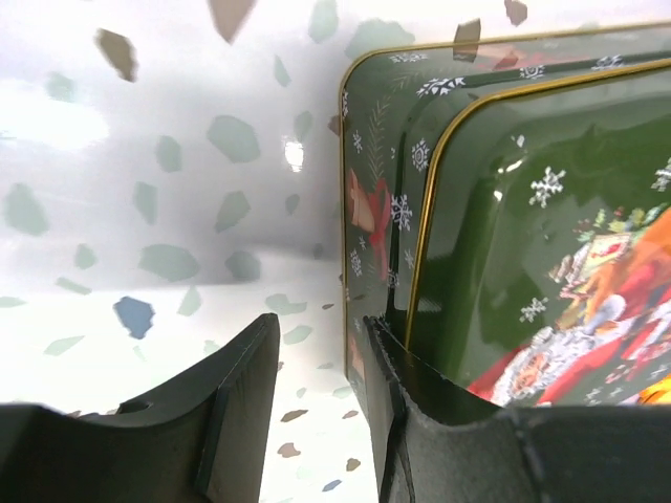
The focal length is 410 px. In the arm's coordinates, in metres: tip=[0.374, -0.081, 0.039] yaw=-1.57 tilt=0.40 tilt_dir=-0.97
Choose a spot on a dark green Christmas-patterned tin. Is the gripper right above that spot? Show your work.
Dark green Christmas-patterned tin: pixel (506, 162)
Going straight down, the gripper lands at: (300, 277)
Error right in the picture: about 0.026 m
Error up in the picture: about 0.075 m
Picture right, in the arm's axes = (cos(yaw), sin(yaw)) = (cos(-1.57), sin(-1.57)) = (0.001, -1.000)
Picture up, in the arm's axes = (-sin(yaw), cos(yaw)) = (1.000, 0.001)
Move = error right * picture right + error up * picture up = 0.026 * (0.001, -1.000) + 0.075 * (1.000, 0.001) = (0.075, -0.026) m
New position = tip + move = (0.374, -0.081) + (0.075, -0.026) = (0.449, -0.107) m
Length of the move = sqrt(0.075^2 + (-0.026)^2) = 0.079 m
Lined up (within 0.02 m)? 0.079 >= 0.02, so no
